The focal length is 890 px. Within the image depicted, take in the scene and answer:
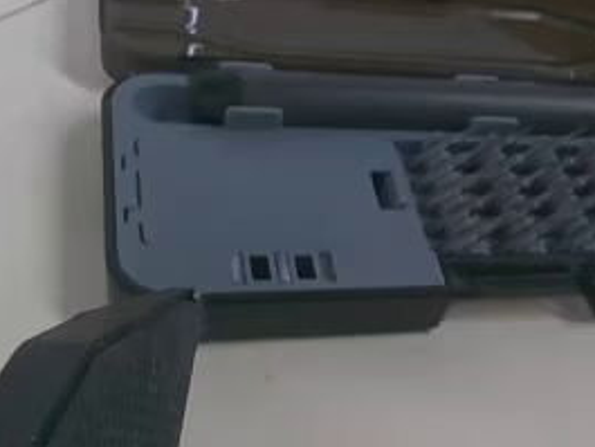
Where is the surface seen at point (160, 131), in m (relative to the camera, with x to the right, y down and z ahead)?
(-0.035, -0.024, 0.239)

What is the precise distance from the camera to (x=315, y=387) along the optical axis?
0.210 m

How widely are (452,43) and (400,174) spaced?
0.280 feet

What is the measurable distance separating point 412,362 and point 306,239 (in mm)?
40

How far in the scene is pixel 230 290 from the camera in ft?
0.684

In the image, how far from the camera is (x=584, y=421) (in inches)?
8.36

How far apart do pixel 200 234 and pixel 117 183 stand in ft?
0.083

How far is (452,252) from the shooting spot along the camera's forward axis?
0.742ft

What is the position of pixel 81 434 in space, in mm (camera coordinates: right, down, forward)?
(-17, 17, 73)

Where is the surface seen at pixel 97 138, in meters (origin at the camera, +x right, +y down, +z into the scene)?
(-0.054, -0.023, 0.257)

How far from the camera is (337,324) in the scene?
0.716 feet

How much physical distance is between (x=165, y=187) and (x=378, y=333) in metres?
0.064

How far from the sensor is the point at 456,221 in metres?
0.231

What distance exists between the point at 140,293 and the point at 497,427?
0.291 feet

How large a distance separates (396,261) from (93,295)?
0.240ft

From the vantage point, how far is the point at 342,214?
0.229 m

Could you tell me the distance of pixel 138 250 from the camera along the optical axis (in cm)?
21.2

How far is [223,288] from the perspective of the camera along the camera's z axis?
20.8cm
